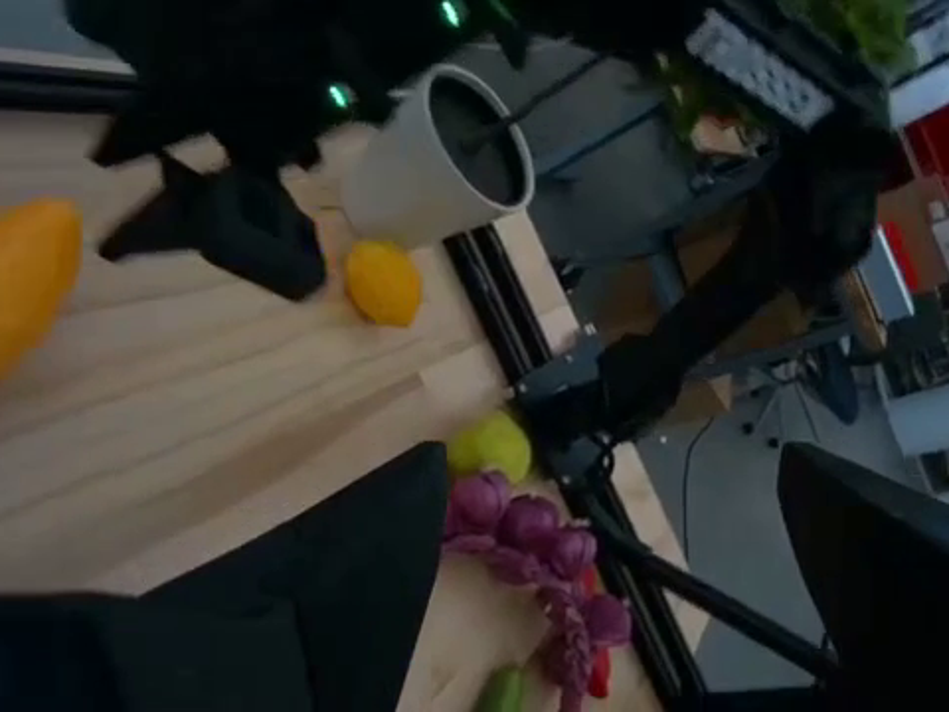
Input: Tell me the along-axis distance from the gripper's tips to the small round yellow-green fruit @ x=489, y=445.
A. 81.7 cm B. 39.0 cm C. 18.6 cm
Output: B
Input: What's the forward offset of the smooth yellow-orange fruit @ x=0, y=275 from the fingertips along the tool axis?
A. 20.3 cm B. 28.6 cm C. 14.4 cm D. 40.4 cm
Output: A
Input: lateral delta fingertips to the small round yellow-green fruit @ x=489, y=445
A. left: 7.3 cm B. right: 7.3 cm
Output: A
Input: If the gripper were to line up with the smooth yellow-orange fruit @ x=0, y=275, would it shift left or right?
A. left B. right
Output: A
